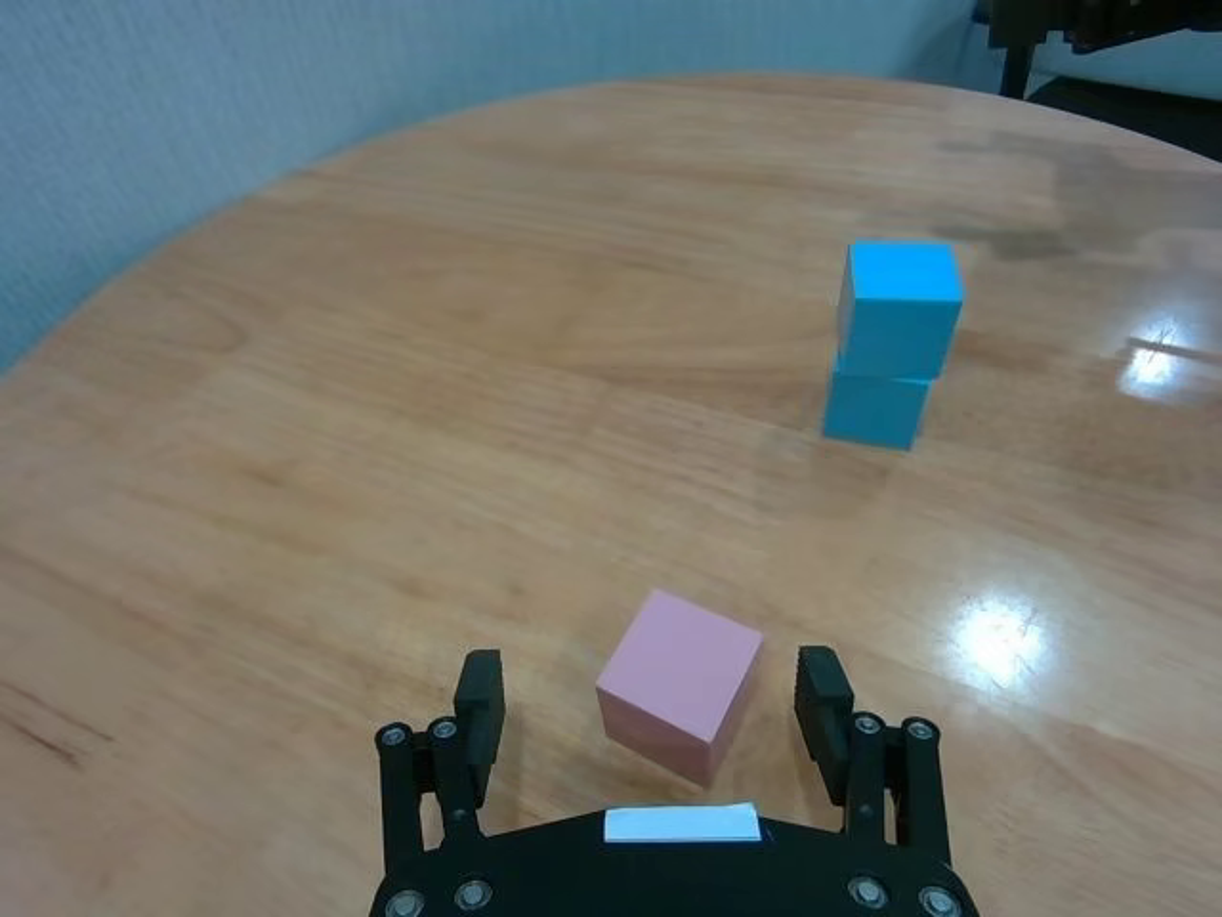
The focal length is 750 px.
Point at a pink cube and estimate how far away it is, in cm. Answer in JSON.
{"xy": [678, 684], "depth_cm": 17.1}
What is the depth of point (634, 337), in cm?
30.8
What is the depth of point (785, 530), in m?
0.236
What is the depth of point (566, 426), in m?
0.276
